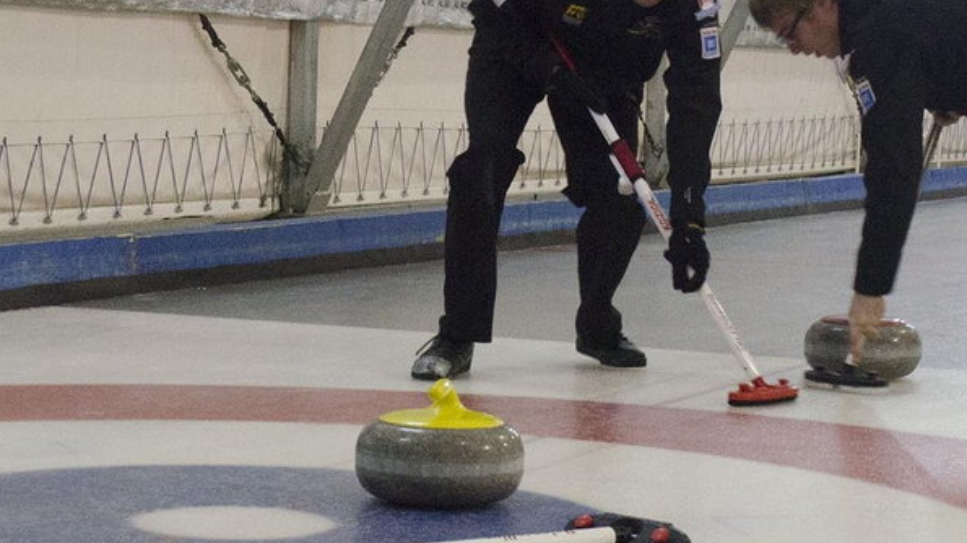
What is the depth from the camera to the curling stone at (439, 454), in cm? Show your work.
Opposite edges: (354, 448), (524, 448)
True size across the view ≈ 29.1 cm
Apparent size = 524 − 354 = 170 px
Focal length ≈ 1910 px
Depth = focal length × true size / apparent size = 1910 × 29.1 / 170 = 326.9 cm
